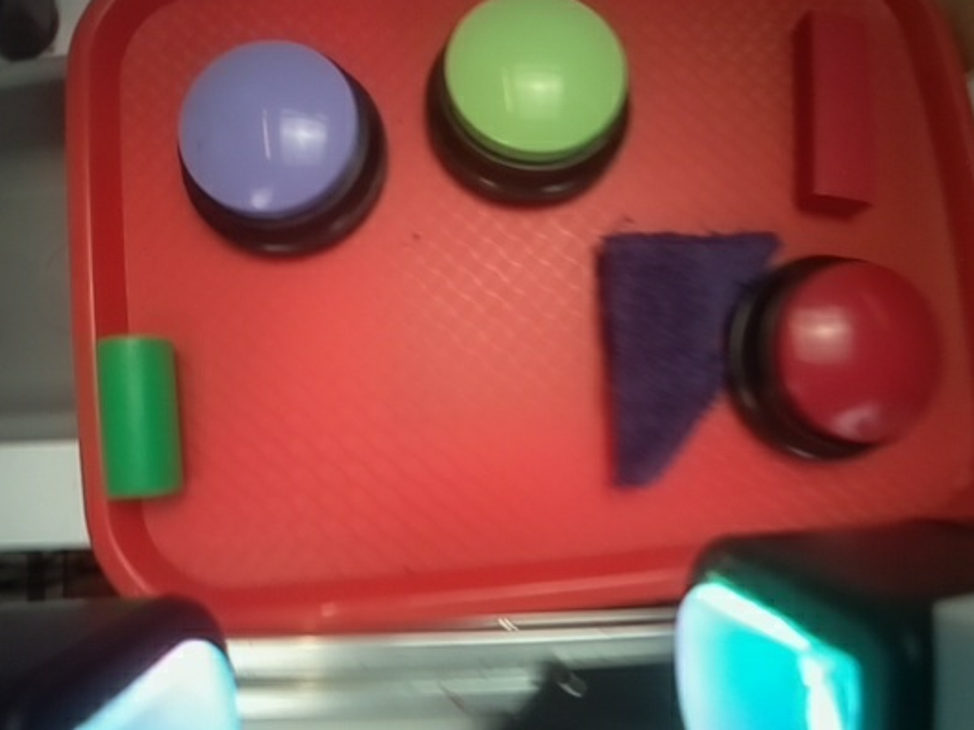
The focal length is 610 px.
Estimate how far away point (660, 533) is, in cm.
25.2
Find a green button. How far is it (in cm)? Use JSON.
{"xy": [531, 87], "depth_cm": 22.9}
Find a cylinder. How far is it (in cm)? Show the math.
Location: (139, 416)
Opposite edges: (135, 337), (144, 498)
Size in the image = √((144 − 135)² + (498 − 337)²) = 161 px
True size ≈ 6.1 cm
Distance = focal length × true size / size in the image = 610 × 6.1 / 161 = 23.1 cm
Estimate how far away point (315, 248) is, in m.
0.252
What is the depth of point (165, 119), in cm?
26.0
